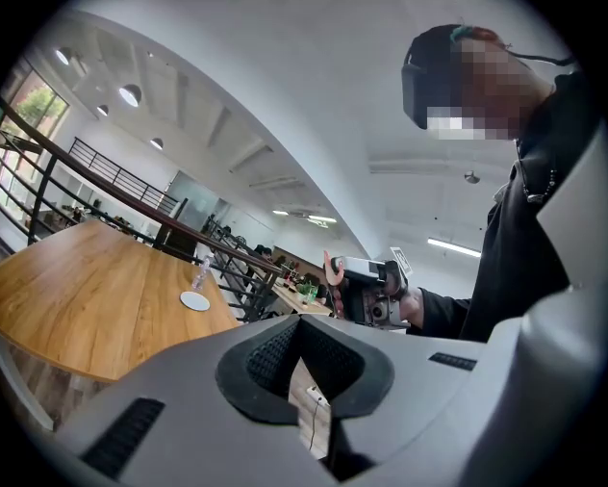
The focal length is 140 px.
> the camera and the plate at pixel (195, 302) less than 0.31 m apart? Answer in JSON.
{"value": false}
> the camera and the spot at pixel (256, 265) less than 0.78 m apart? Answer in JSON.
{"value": false}
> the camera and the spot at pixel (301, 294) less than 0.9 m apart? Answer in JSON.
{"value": false}
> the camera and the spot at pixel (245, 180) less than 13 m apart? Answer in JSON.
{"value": true}
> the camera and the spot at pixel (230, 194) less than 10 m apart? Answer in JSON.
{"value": true}
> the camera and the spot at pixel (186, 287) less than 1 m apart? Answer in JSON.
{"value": true}
